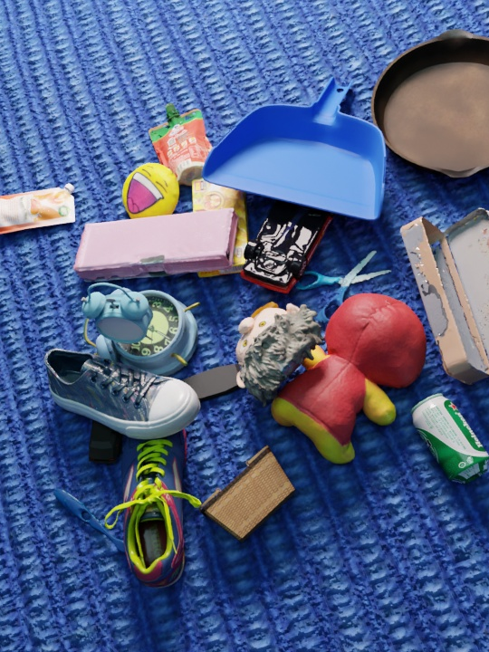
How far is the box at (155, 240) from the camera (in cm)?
117.5
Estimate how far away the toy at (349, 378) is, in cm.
102.1
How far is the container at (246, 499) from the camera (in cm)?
100.5
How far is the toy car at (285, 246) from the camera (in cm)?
113.2
